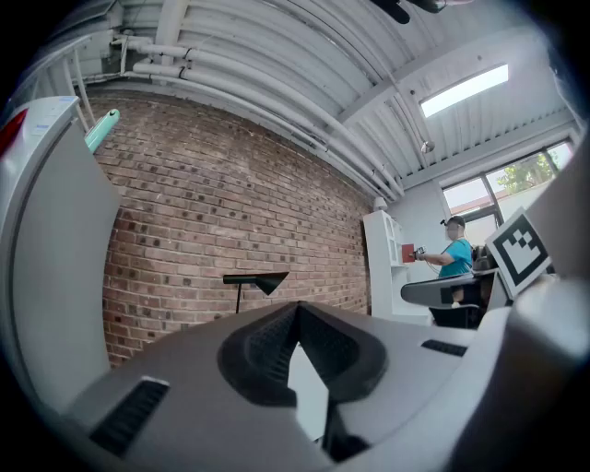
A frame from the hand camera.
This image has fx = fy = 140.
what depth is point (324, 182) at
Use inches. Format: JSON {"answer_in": 56}
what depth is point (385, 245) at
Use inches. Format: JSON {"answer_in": 54}
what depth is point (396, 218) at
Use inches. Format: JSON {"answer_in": 92}
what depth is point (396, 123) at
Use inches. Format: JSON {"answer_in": 50}
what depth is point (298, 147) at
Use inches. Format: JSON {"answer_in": 52}
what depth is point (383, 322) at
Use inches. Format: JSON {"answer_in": 3}
